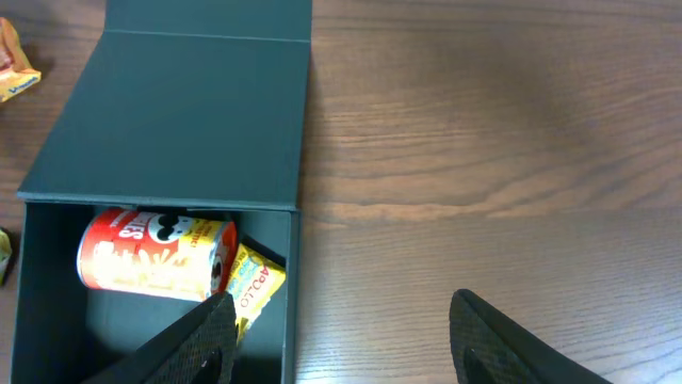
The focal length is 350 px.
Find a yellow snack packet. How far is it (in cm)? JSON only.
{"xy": [19, 76], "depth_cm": 30.8}
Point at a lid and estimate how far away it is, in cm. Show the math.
Position in the image: (176, 133)
Opposite edges: (71, 97), (304, 106)
Apparent size = √((304 − 71)² + (106 − 97)²) = 233 px
Actual size ≈ 20.1 cm
Distance = focal length × actual size / apparent size = 350 × 20.1 / 233 = 30.2 cm
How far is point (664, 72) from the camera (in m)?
0.359
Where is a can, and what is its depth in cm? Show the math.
Position in the image: (152, 254)
Opposite edges: (151, 294), (161, 214)
Apparent size = √((161 − 151)² + (294 − 214)²) = 81 px
Actual size ≈ 6.3 cm
Distance = focal length × actual size / apparent size = 350 × 6.3 / 81 = 27.2 cm
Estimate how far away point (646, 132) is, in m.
0.354
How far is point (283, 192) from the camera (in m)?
0.259
